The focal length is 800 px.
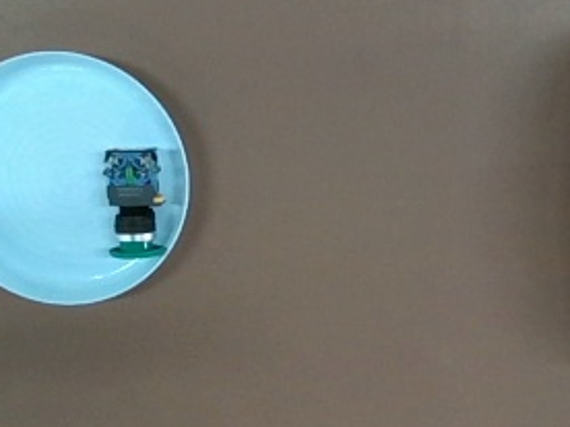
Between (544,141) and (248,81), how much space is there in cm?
22.0

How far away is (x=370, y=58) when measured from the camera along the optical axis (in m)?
0.573

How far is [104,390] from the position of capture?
630mm

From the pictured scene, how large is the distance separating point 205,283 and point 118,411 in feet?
0.416

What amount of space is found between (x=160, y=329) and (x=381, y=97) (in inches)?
9.54

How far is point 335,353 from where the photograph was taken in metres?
0.617

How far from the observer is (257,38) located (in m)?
0.573

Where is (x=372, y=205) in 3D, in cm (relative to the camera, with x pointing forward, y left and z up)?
(59.4, -6.5, 0.6)

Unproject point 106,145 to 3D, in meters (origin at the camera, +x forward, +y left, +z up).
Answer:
(0.590, 0.130, 0.050)

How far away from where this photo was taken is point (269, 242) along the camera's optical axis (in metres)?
0.602

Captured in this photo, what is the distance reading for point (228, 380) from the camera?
625 millimetres

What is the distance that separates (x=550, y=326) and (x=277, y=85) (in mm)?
276

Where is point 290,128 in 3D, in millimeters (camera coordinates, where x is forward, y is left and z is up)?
(585, -4, 62)

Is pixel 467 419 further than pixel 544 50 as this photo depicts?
Yes

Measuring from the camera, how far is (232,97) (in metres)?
0.583

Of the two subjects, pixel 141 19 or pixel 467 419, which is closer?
pixel 141 19

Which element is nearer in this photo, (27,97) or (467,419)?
(27,97)

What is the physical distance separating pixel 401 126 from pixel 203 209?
15.8cm

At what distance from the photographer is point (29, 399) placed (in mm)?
634

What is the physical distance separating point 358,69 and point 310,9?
0.054 m

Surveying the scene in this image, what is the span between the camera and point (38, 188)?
59.8 cm
